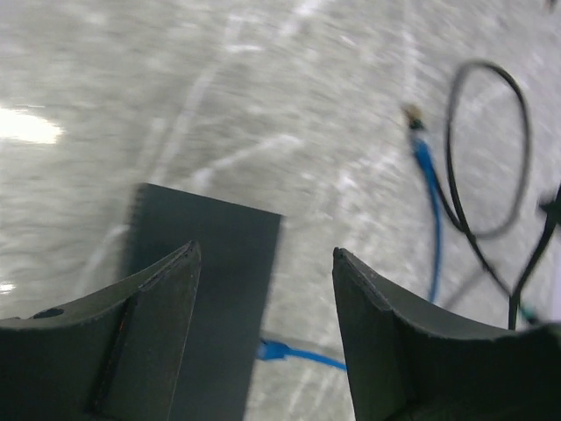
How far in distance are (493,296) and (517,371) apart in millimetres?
548

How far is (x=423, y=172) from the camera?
37.7 cm

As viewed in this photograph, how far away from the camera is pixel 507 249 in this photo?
51.0 centimetres

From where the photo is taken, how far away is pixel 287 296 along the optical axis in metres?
0.28

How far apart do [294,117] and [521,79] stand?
42.8 cm

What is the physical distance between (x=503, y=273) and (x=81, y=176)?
0.56 m

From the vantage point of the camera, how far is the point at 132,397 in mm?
84

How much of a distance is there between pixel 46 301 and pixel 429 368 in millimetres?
206

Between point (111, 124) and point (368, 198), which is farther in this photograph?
point (368, 198)

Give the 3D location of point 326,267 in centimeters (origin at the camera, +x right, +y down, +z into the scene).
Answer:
(4.2, 4.9, 30.6)

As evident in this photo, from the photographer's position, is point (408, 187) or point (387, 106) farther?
point (408, 187)

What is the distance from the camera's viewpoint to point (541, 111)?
546 mm

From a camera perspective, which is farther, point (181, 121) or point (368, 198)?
point (368, 198)

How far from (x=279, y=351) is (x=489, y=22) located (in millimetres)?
476

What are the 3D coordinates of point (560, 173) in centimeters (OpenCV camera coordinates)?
(50.6, -7.1, 61.0)

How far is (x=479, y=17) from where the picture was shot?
1.380 feet

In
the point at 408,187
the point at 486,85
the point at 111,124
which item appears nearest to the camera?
the point at 111,124

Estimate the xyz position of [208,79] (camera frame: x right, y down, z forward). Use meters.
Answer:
(-0.048, -0.091, 0.233)

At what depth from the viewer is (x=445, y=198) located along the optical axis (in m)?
0.40

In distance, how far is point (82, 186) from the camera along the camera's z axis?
196 mm

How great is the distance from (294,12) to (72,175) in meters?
0.20

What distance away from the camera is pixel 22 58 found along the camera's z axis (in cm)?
17.6

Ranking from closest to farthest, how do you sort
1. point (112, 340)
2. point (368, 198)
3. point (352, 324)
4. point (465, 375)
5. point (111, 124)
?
point (465, 375)
point (112, 340)
point (352, 324)
point (111, 124)
point (368, 198)
